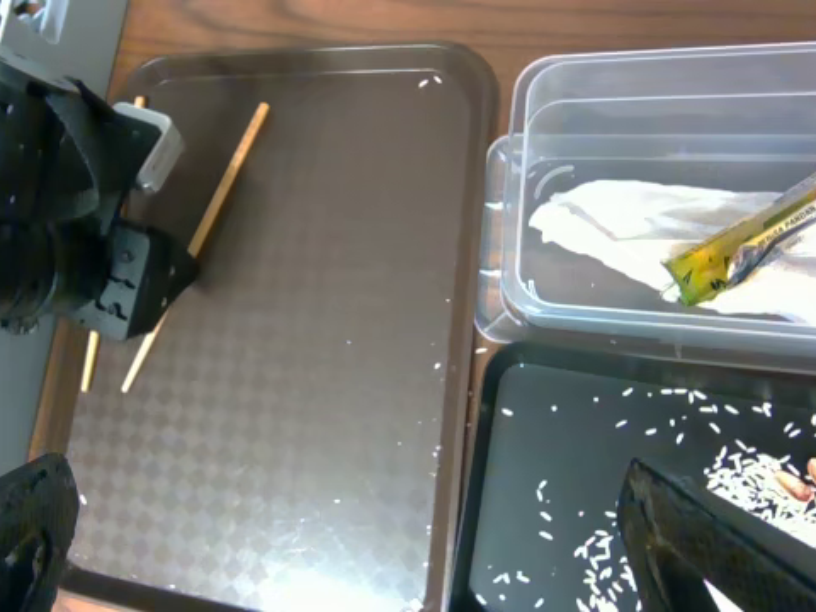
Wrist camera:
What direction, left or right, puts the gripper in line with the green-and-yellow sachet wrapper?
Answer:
right
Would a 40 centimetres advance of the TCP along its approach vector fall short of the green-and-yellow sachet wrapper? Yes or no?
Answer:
no
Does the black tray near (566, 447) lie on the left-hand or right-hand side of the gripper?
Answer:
right
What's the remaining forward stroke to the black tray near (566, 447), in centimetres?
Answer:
19.3 centimetres
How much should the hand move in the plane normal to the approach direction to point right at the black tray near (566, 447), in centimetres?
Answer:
right by 13.4 centimetres, then down by 14.4 centimetres
